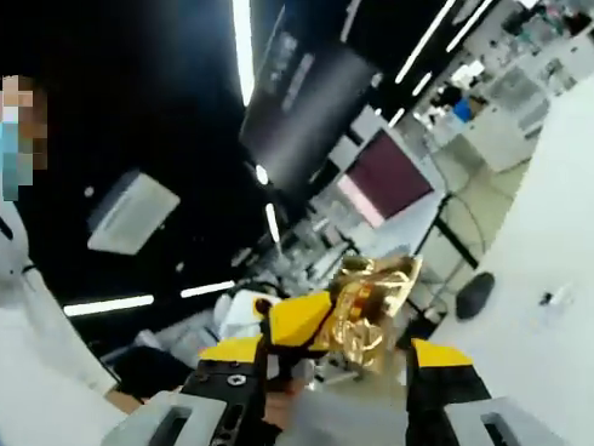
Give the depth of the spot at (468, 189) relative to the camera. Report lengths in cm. Approx. 294cm
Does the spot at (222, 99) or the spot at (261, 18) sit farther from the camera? The spot at (222, 99)
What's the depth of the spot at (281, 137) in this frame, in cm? Approx. 81cm
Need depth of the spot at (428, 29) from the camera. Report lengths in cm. Approx. 336cm
